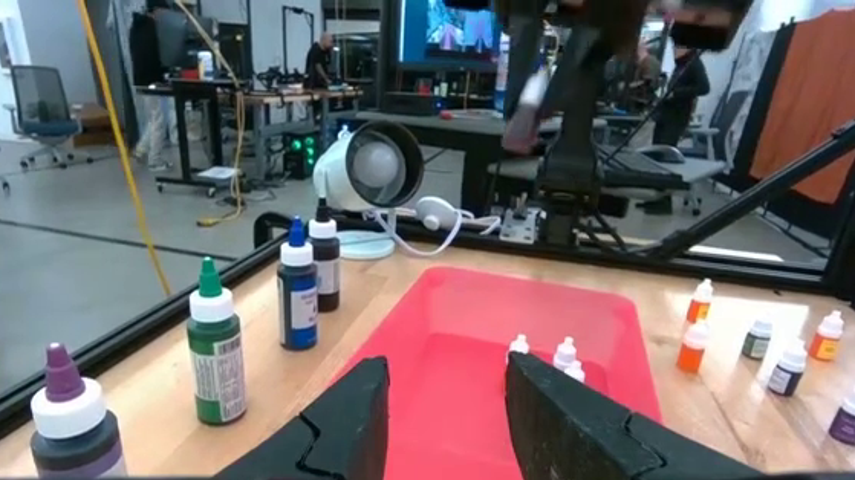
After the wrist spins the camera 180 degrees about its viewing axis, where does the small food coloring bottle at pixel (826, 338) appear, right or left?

left

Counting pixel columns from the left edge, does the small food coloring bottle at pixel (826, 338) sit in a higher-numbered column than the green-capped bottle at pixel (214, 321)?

yes

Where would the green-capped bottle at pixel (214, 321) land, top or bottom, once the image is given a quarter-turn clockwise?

top

